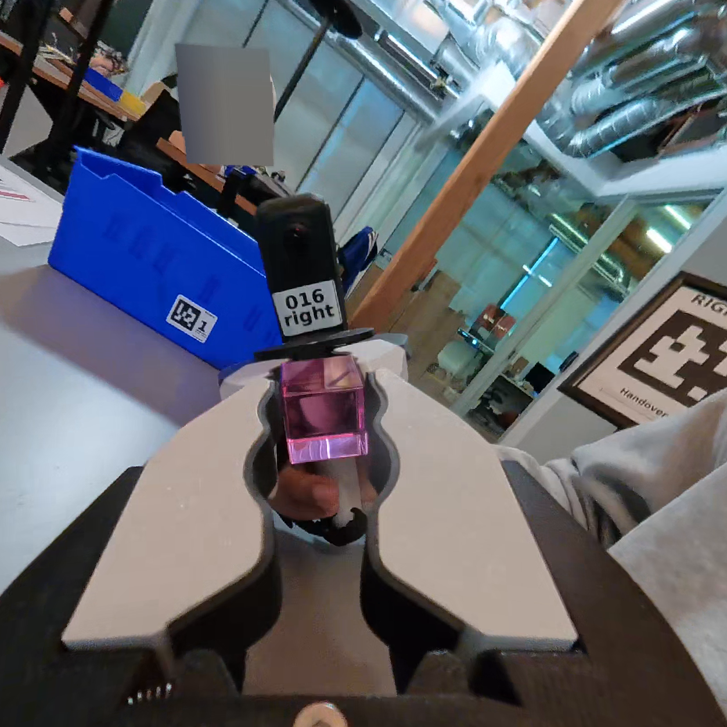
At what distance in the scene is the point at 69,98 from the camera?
3.988 ft

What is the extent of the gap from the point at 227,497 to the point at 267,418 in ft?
0.104

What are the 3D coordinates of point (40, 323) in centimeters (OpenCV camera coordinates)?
(-22.9, -2.6, 31.8)

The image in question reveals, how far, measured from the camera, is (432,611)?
64 mm

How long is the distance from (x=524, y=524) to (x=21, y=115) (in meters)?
3.421

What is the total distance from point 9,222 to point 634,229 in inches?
179.21

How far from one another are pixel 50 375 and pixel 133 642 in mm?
273

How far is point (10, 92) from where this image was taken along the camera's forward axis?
95.7 cm

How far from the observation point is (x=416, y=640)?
0.218 feet

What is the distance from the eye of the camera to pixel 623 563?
295mm

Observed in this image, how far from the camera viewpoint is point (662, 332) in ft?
2.911

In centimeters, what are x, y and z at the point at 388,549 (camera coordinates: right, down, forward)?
(0.4, 3.0, 7.3)

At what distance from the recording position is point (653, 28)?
245.6cm

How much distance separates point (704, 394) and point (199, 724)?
94.4cm

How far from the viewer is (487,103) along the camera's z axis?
4.145m

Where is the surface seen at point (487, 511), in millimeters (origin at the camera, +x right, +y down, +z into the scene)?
(22, 27, 82)

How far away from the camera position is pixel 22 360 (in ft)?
0.888
